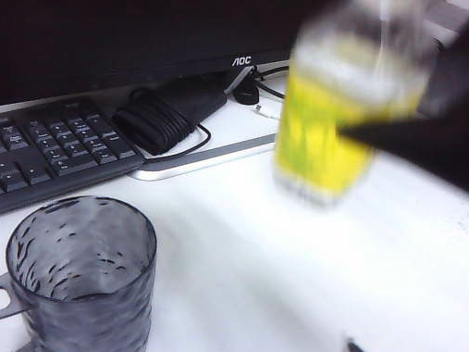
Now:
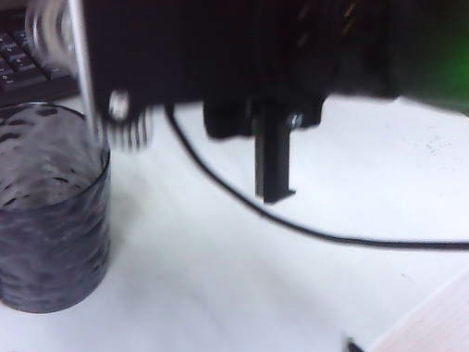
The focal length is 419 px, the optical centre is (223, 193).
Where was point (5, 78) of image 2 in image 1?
[60, 164]
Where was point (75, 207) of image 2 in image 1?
[125, 296]
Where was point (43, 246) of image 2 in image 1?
[94, 331]
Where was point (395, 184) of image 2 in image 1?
[428, 262]
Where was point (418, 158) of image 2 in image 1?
[451, 235]
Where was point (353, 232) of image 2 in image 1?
[388, 313]
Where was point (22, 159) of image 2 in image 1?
[76, 244]
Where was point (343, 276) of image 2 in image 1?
out of view
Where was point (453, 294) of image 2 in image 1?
out of view
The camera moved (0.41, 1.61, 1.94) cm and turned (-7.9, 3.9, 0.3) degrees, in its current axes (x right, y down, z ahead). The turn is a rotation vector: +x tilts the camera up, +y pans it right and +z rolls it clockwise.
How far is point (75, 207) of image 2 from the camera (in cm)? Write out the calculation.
Match in image 1: (125, 296)
Lens distortion: small
Without the rotation = (125, 296) rotated by (7.9, -3.9, -0.3) degrees = (98, 238)
Shift in y = 238 − 207 = 31 px
Pixels from centre = 238 − 193 = 45 px
Depth = (focal length × move down − pixels from centre × move ahead) / shift = (419 × 1.61 − 45 × 1.94) / 31 = (674.59 − 87.3) / 31 = 587.29 / 31 = 18.9 cm
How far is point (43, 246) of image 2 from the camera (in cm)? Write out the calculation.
Match in image 1: (94, 331)
Lens distortion: small
Without the rotation = (94, 331) rotated by (7.9, -3.9, -0.3) degrees = (68, 272)
Shift in y = 272 − 246 = 26 px
Pixels from centre = 272 − 193 = 79 px
Depth = (focal length × move down − pixels from centre × move ahead) / shift = (419 × 1.61 − 79 × 1.94) / 26 = (674.59 − 153.26) / 26 = 521.33 / 26 = 20.1 cm
